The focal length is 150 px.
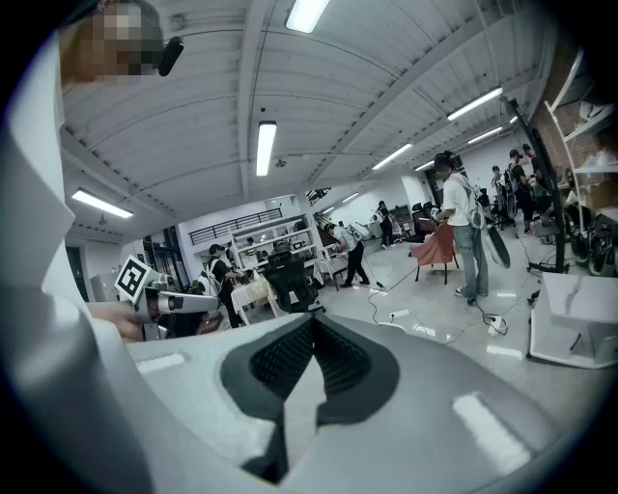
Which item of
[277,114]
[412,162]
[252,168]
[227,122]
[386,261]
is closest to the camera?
[227,122]

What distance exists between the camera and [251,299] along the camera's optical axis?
2.231 m

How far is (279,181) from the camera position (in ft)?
12.385

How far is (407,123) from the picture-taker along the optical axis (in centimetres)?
235.2

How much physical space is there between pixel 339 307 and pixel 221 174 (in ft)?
10.935

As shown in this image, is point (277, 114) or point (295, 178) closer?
point (277, 114)

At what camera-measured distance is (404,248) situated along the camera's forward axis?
13.899 ft

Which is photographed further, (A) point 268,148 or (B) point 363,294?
(B) point 363,294

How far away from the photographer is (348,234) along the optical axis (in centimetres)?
269.6

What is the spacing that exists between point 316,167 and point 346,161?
90.0 cm

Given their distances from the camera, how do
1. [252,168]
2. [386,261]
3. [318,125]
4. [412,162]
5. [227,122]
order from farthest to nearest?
[412,162] → [386,261] → [252,168] → [318,125] → [227,122]

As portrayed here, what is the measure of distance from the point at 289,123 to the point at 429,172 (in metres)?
5.488

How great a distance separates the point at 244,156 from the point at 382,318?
304.4 centimetres

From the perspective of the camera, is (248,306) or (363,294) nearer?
(363,294)

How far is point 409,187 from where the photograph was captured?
173.65 inches

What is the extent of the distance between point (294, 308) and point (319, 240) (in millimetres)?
2380

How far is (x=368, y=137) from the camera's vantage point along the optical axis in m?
2.764

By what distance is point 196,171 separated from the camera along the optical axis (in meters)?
2.050

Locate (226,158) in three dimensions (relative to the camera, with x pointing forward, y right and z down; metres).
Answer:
(2.139, -1.492, -1.502)

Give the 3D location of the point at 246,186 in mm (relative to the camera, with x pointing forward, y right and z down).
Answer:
(3019, -1463, -1301)

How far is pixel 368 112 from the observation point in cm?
185.7

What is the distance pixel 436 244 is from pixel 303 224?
296.0cm

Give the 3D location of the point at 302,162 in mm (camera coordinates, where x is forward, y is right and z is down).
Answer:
(3178, -208, -1926)
